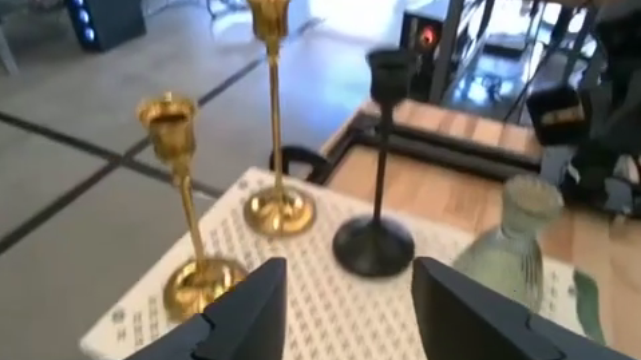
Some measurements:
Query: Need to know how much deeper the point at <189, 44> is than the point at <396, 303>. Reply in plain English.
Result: The point at <189, 44> sits deeper in the scene than the point at <396, 303>, by 2.86 metres.
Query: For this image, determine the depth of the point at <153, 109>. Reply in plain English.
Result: The point at <153, 109> has a depth from the camera of 0.24 metres.
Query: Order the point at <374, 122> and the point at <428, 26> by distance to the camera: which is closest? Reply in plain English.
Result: Of the point at <374, 122> and the point at <428, 26>, nearest the camera position is the point at <374, 122>.
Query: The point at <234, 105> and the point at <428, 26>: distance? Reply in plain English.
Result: The real-world distance between the point at <234, 105> and the point at <428, 26> is approximately 1.16 metres.
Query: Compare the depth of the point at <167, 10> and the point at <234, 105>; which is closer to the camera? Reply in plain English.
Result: Comparing the point at <167, 10> with the point at <234, 105>, the nearer to the camera is the point at <234, 105>.
